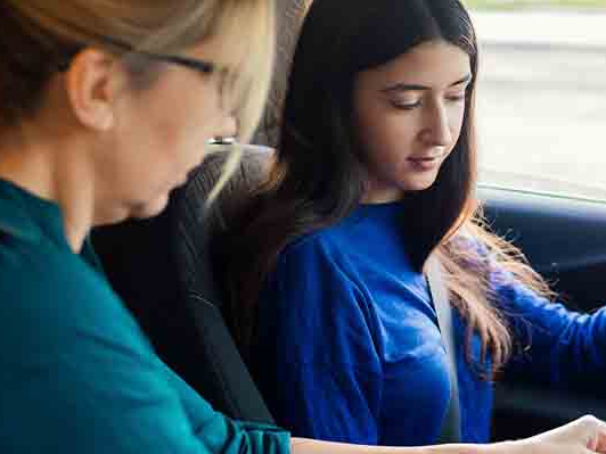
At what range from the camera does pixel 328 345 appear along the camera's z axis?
5.53ft

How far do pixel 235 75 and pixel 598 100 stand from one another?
6.18 m

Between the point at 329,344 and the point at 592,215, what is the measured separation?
1.09 metres

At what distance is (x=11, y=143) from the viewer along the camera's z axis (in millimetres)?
1135

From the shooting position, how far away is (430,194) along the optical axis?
1.90 m

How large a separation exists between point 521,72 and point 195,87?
6.96 m

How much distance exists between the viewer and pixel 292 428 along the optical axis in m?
1.71

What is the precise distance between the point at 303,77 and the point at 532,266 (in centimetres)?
92

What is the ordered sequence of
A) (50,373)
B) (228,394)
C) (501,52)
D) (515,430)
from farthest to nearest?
(501,52)
(515,430)
(228,394)
(50,373)

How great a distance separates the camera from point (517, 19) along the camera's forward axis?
27.2 feet

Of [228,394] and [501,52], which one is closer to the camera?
[228,394]

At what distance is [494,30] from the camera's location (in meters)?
8.45

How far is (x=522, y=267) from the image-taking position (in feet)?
7.46

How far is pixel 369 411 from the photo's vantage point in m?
1.70

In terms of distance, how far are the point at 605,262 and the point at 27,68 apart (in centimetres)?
165

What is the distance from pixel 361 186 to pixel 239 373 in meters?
0.31

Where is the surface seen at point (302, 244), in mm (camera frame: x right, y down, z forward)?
(-1, 22, 1734)

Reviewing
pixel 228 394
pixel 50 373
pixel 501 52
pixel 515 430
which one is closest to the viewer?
pixel 50 373

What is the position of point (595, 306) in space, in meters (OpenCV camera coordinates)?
(0.56, 0.15, 2.52)

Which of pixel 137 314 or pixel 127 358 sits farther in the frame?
pixel 137 314

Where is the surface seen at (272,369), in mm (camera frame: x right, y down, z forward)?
(-39, 187, 1740)

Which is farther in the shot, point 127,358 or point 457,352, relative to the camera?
point 457,352

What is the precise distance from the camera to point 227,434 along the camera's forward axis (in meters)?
1.42
